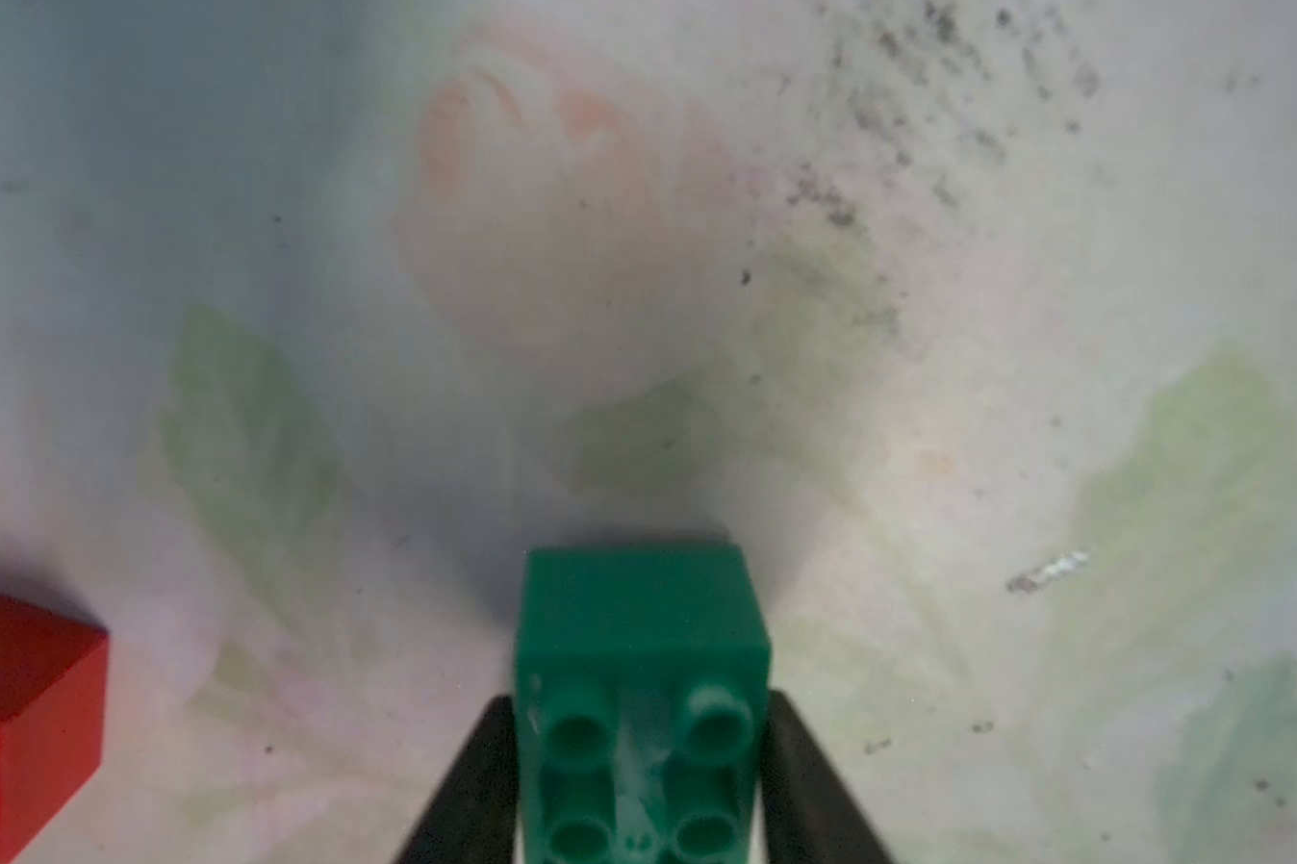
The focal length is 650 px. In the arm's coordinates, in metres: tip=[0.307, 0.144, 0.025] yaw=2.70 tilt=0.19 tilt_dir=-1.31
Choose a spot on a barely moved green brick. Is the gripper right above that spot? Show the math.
Barely moved green brick: pixel (640, 620)
Spot straight below the gripper: (627, 719)
Offset right in the image ≈ 0.002 m
Offset up in the image ≈ 0.021 m
Image right, in the arm's axes = (cos(yaw), sin(yaw)) = (cos(2.70), sin(2.70)) = (-0.904, 0.427)
Image up, in the arm's axes = (-sin(yaw), cos(yaw)) = (-0.427, -0.904)
Move = offset right × image right + offset up × image up = 0.002 × (-0.904, 0.427) + 0.021 × (-0.427, -0.904) = (-0.011, -0.018) m
Goal = tip + move = (0.307, 0.144) + (-0.011, -0.018) = (0.296, 0.126) m
Distance to move = √((-0.011)² + (-0.018)²) = 0.021 m
Lined up (within 0.02 m)? 0.021 ≥ 0.02, so no
